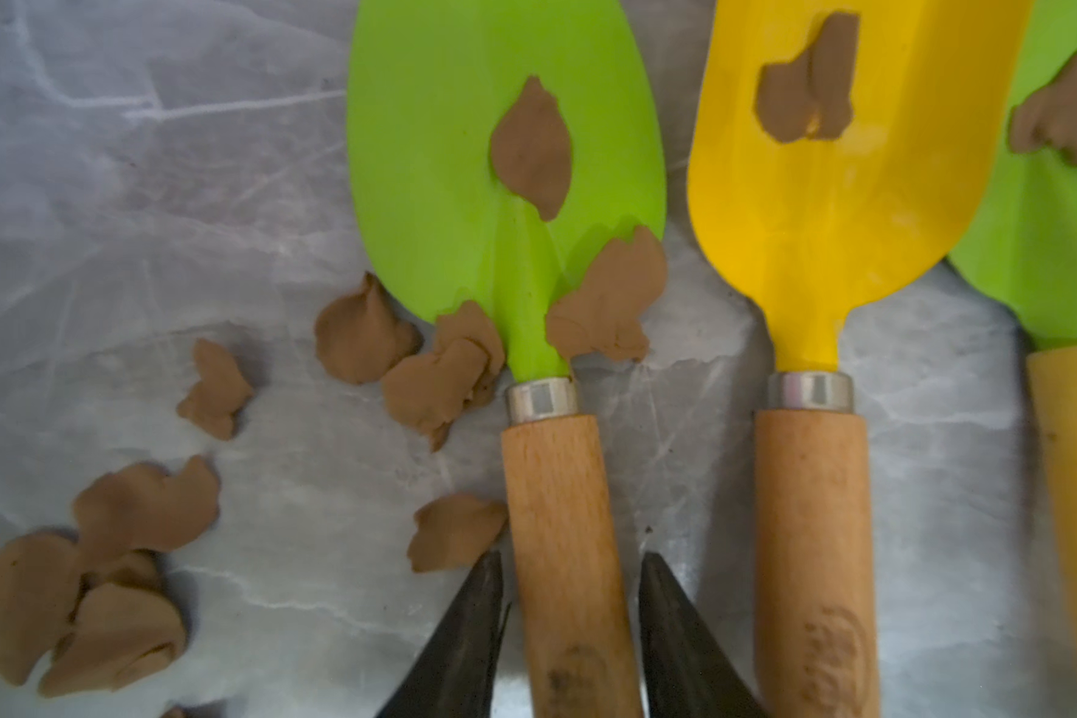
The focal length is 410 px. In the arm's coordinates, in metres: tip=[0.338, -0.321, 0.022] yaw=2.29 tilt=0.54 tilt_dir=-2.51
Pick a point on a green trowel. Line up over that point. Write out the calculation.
Green trowel: at (429, 146)
Where the gripper would land: (568, 580)
Gap right in the picture ~ -0.032 m
Gap up in the picture ~ 0.094 m
Picture right, in the arm's axes = (cos(yaw), sin(yaw)) = (cos(2.29), sin(2.29)) = (-0.659, 0.752)
Picture up, in the arm's axes = (-sin(yaw), cos(yaw)) = (-0.752, -0.659)
Move = gap right * picture right + gap up * picture up = -0.032 * (-0.659, 0.752) + 0.094 * (-0.752, -0.659) = (-0.050, -0.086) m
Goal = tip + move = (0.338, -0.321) + (-0.050, -0.086) = (0.288, -0.407) m
Length of the move = sqrt((-0.050)**2 + (-0.086)**2) = 0.099 m
Lined up already (within 0.02 m)? 0.099 >= 0.02, so no
